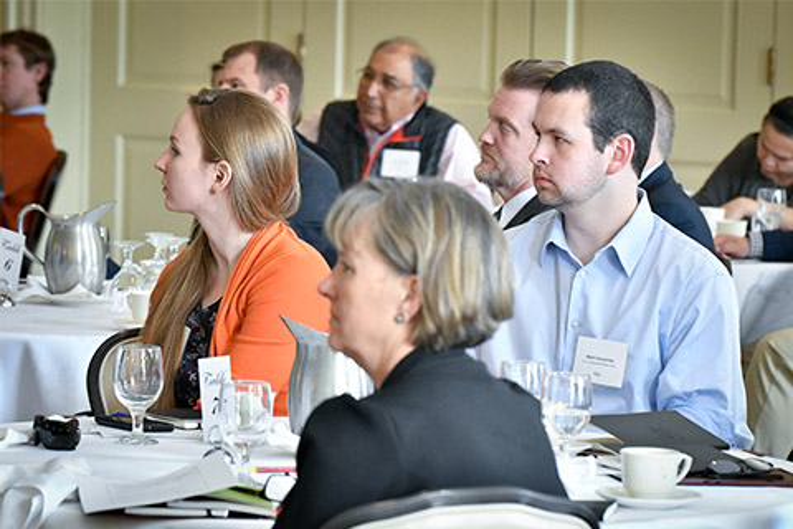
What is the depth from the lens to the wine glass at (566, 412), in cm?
361.7
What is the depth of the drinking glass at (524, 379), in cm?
380.4
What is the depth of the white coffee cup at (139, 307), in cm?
655.7
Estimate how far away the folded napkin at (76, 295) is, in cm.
736.5
